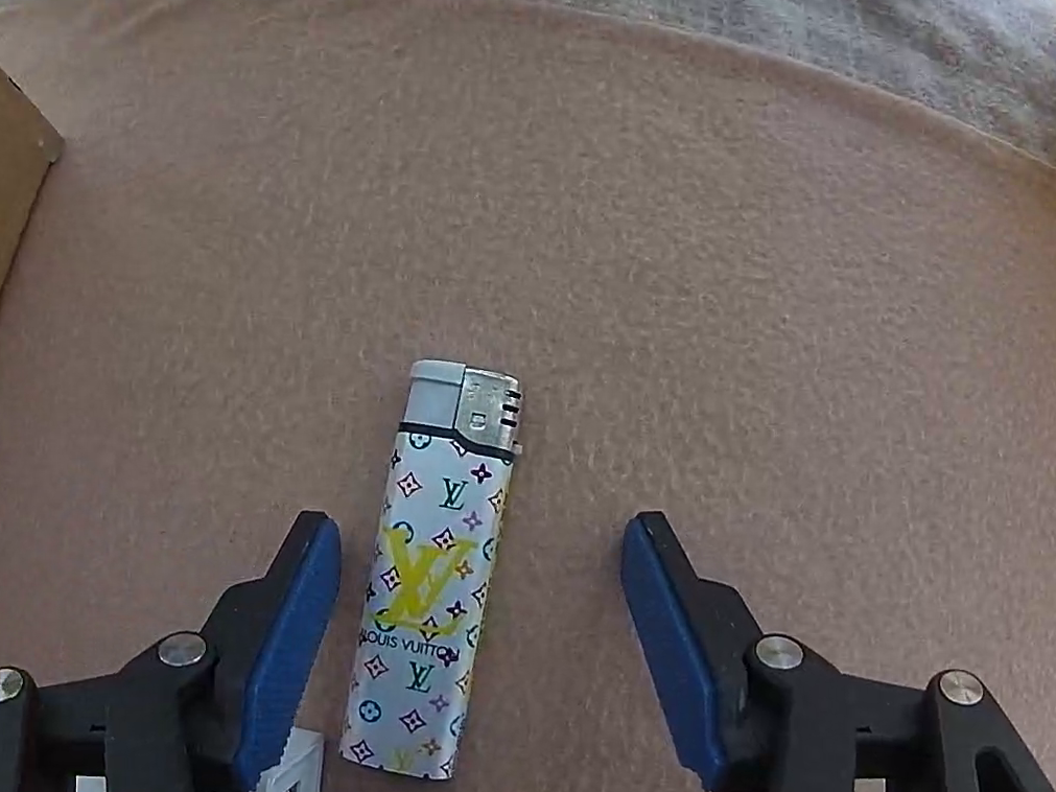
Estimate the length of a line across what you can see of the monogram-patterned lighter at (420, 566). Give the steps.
True size ≈ 2.2 cm
Opposite edges: (374, 558), (489, 579)
Size in the image = √((489 − 374)² + (579 − 558)²) = 117 px
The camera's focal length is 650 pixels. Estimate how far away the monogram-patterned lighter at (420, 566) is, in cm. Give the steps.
Distance from the camera = focal length × true size / size in the image = 650 × 2.2 / 117 = 12.2 cm
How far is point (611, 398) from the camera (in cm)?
13.1
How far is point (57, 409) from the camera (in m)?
0.136
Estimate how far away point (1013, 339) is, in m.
0.129
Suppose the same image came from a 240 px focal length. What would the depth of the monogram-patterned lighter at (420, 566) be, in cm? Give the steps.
Distance from the camera = focal length × true size / size in the image = 240 × 2.2 / 117 = 4.5 cm
